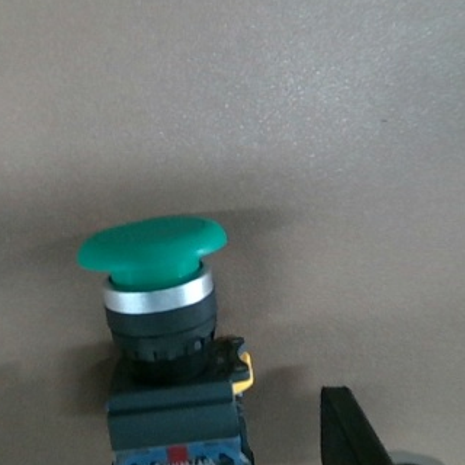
**At which pixel can you see a button, and how far away, in mm?**
160,339, 142 mm

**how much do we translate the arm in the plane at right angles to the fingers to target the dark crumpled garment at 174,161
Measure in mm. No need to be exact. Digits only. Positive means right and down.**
not in this picture

